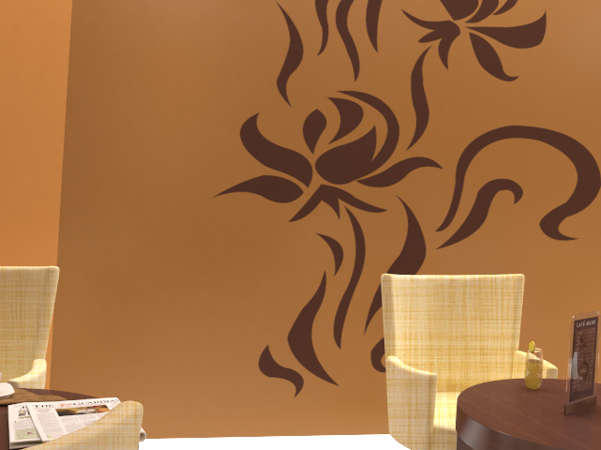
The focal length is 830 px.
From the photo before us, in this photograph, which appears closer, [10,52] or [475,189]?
[10,52]

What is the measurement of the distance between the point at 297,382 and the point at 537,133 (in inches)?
70.9

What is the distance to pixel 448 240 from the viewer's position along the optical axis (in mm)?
4294

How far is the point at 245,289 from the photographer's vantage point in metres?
4.14

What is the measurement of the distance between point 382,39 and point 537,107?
3.02 ft

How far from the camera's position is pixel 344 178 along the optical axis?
4176mm

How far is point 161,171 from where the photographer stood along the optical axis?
4024 mm

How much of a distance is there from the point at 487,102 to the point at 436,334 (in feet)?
4.18

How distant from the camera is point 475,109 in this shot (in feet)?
14.0

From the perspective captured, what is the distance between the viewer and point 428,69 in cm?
420

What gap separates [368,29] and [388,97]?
14.0 inches

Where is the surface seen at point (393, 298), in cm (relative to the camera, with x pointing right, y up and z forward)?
(40, -31, 355)

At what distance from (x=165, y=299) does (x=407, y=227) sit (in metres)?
1.25

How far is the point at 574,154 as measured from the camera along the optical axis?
4.37m

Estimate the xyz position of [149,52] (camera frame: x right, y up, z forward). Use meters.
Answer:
(-0.71, 0.82, 3.97)

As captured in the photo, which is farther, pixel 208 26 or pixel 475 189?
pixel 475 189

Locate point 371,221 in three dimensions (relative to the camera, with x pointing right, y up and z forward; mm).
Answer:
(363, 17, 4218)

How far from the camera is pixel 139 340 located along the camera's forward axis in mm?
4077

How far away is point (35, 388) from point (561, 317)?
8.94 feet

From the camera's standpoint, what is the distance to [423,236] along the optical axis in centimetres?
427

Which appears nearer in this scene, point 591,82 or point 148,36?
point 148,36
